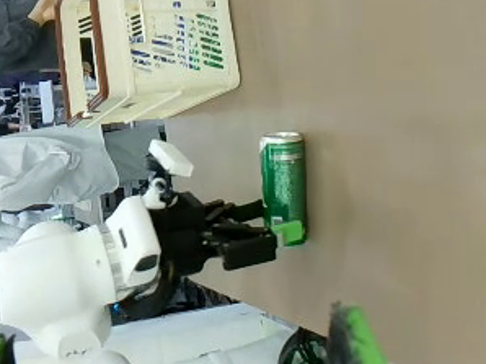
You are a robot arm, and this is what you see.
Looking at the green can at (282,150), how wide is it?
1. 0.022 m 2. 0.074 m 3. 0.033 m 4. 0.050 m
Answer:
4. 0.050 m
what length is the green can at (282,150)
1. 0.043 m 2. 0.131 m 3. 0.090 m 4. 0.062 m
Answer:
2. 0.131 m
How much distance separates the camera from the basket at (141,4)?
1. 0.544 m 2. 0.789 m
Answer:
2. 0.789 m
From this vantage point, how far off is the green can at (282,150)?
1. 3.029 m 2. 0.311 m 3. 1.418 m 4. 0.664 m
Answer:
4. 0.664 m
